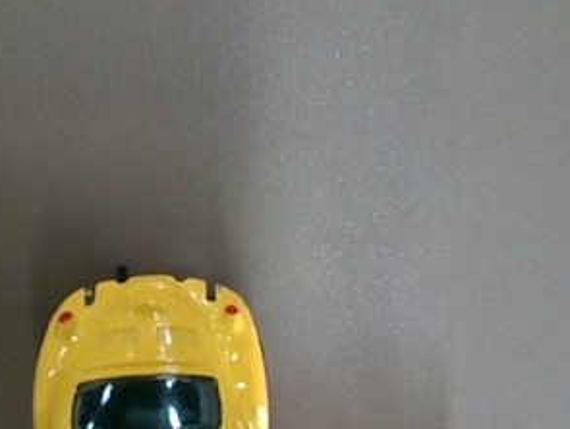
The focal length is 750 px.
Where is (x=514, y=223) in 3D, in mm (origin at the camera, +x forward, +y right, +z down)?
(168, 51, 2)

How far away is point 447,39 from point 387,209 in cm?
3.9

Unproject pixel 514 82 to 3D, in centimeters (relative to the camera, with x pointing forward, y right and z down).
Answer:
(16.6, 5.0, -2.9)

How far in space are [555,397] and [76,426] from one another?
107 millimetres

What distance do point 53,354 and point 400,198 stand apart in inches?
3.12

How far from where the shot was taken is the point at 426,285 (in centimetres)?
16.6

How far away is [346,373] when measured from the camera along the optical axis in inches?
6.48

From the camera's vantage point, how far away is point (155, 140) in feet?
0.516

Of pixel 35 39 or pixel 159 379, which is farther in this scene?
pixel 35 39

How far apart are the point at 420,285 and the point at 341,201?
0.084 ft

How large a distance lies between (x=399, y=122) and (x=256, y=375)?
62 mm

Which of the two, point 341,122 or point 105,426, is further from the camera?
point 341,122

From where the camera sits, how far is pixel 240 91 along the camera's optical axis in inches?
6.27

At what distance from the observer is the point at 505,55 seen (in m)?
0.166

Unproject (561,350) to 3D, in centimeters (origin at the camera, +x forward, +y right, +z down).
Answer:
(17.0, 6.2, 3.1)

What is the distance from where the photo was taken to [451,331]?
16.7 cm

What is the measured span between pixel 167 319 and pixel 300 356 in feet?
0.120

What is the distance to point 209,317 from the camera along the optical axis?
0.143 meters

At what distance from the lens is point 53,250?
0.510 ft

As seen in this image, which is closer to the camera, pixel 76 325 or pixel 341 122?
pixel 76 325

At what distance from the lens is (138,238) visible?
158mm
